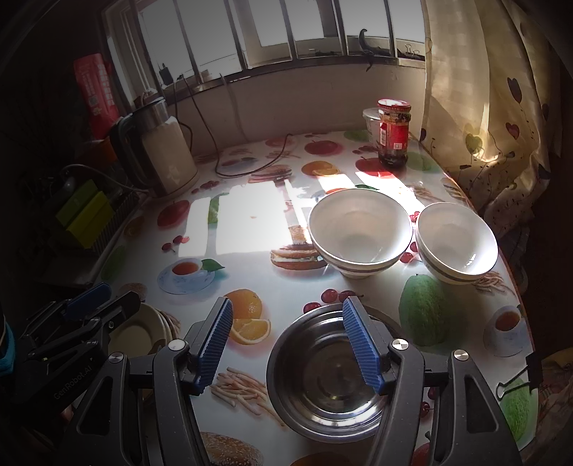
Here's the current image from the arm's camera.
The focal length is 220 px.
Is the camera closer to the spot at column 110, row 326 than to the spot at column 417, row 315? yes
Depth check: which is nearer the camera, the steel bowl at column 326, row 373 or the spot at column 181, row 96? the steel bowl at column 326, row 373
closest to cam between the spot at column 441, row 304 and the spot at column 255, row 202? the spot at column 441, row 304
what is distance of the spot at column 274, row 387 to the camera 0.152 metres
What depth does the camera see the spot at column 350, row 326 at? 0.098 metres
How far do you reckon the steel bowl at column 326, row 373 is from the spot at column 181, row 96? 0.746 metres
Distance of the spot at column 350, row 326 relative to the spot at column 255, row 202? 0.332 metres
